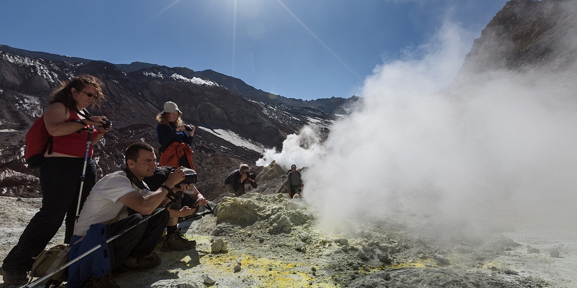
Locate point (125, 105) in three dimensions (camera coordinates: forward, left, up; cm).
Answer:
(3238, 2006, 478)

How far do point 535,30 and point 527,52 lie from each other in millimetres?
4096

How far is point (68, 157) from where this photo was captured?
203cm

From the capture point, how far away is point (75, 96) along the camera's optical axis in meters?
2.15

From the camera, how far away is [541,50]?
482 inches

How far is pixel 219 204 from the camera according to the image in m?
4.11

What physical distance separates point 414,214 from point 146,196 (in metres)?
3.58

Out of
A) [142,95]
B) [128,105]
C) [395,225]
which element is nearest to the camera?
[395,225]

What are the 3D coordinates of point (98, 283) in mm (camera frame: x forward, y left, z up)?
(1657, 1201, -881)

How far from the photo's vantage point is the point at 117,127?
86.5 feet

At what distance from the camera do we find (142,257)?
2057mm

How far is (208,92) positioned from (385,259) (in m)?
49.8

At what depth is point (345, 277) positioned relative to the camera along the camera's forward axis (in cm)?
196

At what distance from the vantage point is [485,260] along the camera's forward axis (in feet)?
7.34

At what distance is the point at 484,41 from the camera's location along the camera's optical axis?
22.7m

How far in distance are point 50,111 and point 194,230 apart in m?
2.15

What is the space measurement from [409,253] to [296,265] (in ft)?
3.65

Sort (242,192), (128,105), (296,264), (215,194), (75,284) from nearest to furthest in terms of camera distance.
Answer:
(75,284) → (296,264) → (242,192) → (215,194) → (128,105)

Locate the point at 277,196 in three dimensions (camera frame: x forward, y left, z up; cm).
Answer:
(511, 22, -102)

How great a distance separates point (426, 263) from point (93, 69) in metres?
48.1

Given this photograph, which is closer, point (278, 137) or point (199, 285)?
point (199, 285)

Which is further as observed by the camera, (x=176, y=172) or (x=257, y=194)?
(x=257, y=194)

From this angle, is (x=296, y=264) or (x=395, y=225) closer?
(x=296, y=264)
